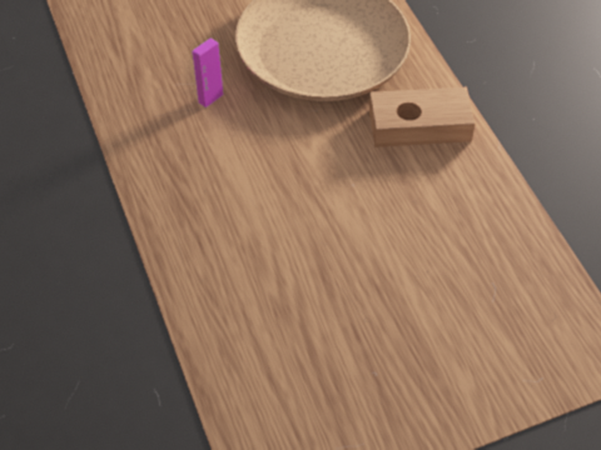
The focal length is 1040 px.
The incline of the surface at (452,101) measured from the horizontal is 0°.
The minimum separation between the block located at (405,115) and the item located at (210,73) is 12.2 cm.
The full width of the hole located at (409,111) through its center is 2.1 cm.
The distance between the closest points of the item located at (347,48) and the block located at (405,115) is 0.6 cm.
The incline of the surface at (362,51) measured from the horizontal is 0°.
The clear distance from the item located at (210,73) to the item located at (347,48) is 2.6 cm.
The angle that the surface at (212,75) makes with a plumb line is 0°.
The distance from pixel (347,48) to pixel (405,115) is 9.6 cm.
